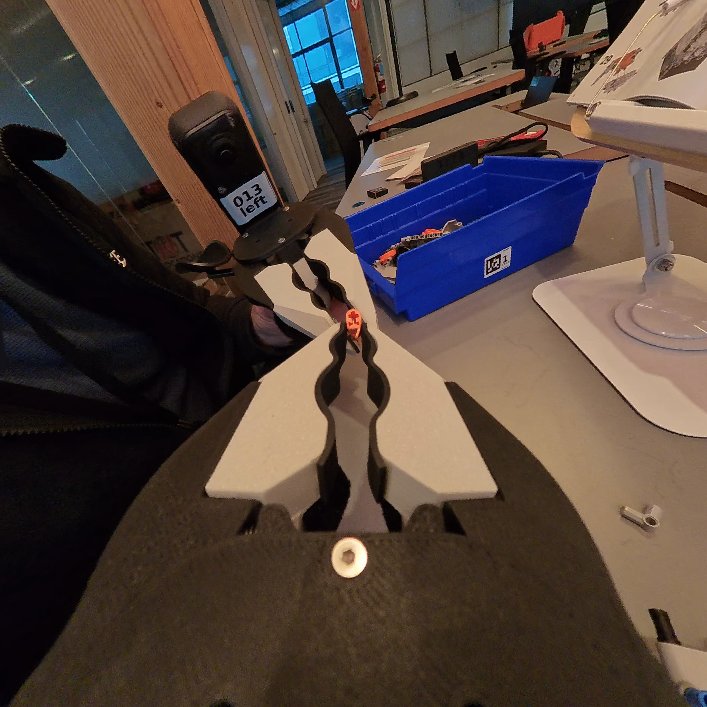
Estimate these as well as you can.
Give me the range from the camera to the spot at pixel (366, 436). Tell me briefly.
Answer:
From where the picture was taken, the spot at pixel (366, 436) is about 11.6 in away.
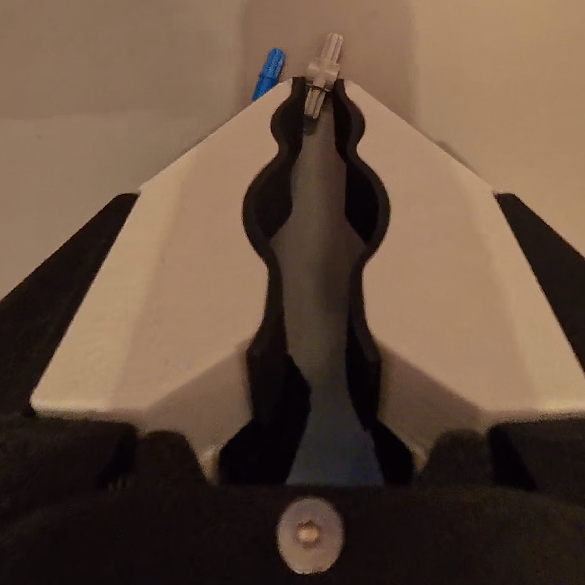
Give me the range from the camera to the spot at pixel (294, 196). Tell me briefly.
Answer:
From where the picture was taken, the spot at pixel (294, 196) is about 6.1 in away.
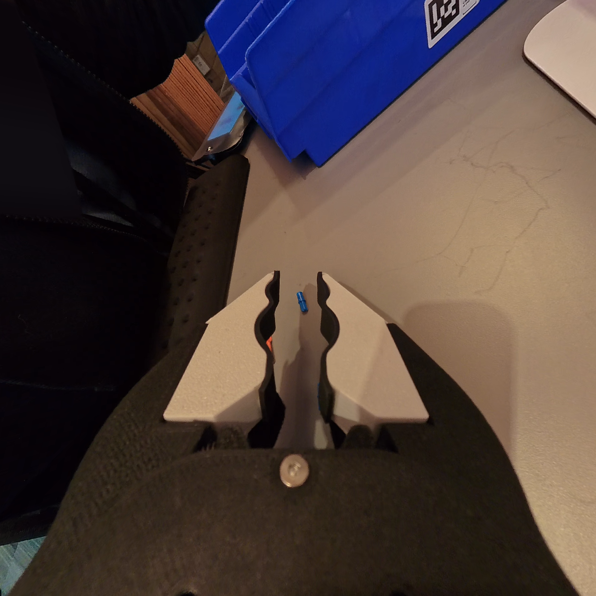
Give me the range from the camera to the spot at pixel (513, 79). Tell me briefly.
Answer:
From where the picture was taken, the spot at pixel (513, 79) is about 6.4 in away.
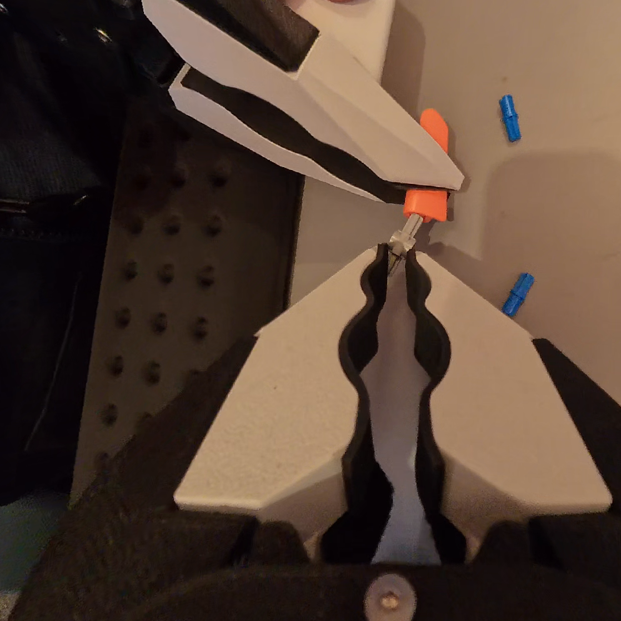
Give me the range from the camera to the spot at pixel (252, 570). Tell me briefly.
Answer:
From where the picture was taken, the spot at pixel (252, 570) is about 2.2 in away.
